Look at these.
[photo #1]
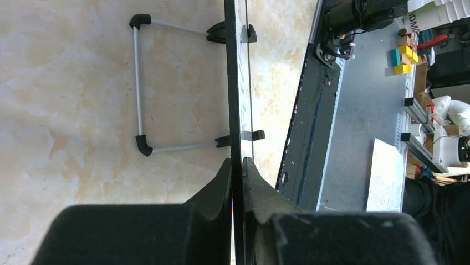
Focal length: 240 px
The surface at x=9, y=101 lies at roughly 20.1 centimeters from the camera.
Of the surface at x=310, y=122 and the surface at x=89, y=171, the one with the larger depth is the surface at x=310, y=122.
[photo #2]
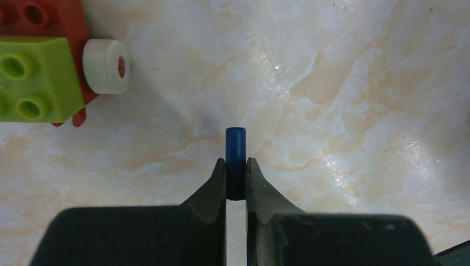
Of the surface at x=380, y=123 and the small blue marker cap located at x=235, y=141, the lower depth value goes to the small blue marker cap located at x=235, y=141.
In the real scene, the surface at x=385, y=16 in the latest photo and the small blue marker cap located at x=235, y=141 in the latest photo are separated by 10.9 centimeters, point to point.
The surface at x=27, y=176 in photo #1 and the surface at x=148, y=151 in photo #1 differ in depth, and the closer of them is the surface at x=27, y=176 in photo #1.
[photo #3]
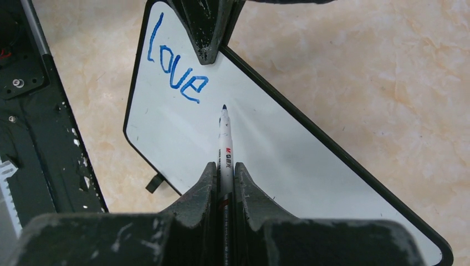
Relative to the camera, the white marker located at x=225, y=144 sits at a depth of 15.1 centimeters.
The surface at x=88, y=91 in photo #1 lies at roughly 23.7 centimeters from the camera.
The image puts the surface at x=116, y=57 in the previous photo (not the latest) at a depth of 11.7 centimeters.
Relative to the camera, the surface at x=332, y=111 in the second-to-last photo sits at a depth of 15.9 centimeters.
